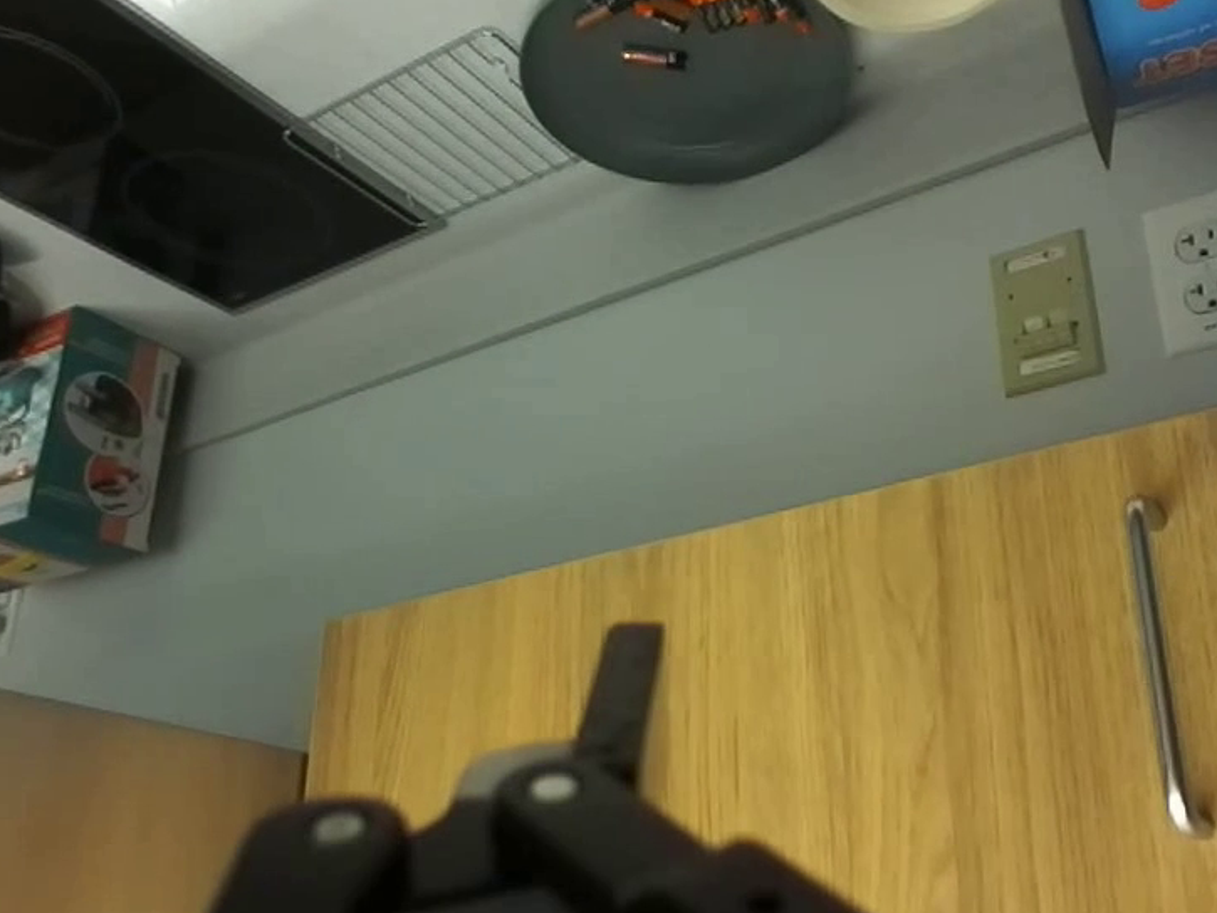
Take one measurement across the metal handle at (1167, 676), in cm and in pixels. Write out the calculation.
Actual size ≈ 10.6 cm
Opposite edges: (1139, 496), (1192, 836)
Size in the image = √((1192 − 1139)² + (836 − 496)²) = 344 px
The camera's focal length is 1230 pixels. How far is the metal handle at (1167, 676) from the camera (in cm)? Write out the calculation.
Distance = focal length × actual size ÷ size in the image = 1230 × 10.6 ÷ 344 = 37.9 cm
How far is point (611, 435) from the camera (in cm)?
107.2
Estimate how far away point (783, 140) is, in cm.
101.6
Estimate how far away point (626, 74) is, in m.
0.961
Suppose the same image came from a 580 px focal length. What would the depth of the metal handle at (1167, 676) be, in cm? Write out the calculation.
Distance = focal length × actual size ÷ size in the image = 580 × 10.6 ÷ 344 = 17.9 cm
